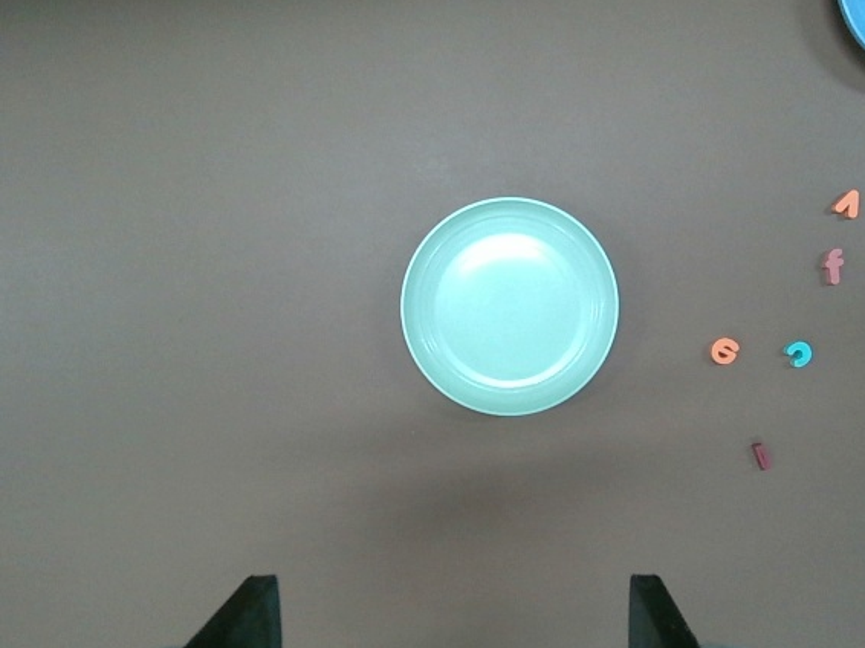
1. How far do the fingertips need to slide left or right to match up with the green plate at column 511, row 289?
0.026 m to the right
2. As viewed from the wrist camera, by how much is the green plate at column 511, row 289 above or below the gripper's line?
0.097 m up
3. Moving forward 0.51 m along where it's aimed, does the hand stay short of the green plate at column 511, row 289?
No
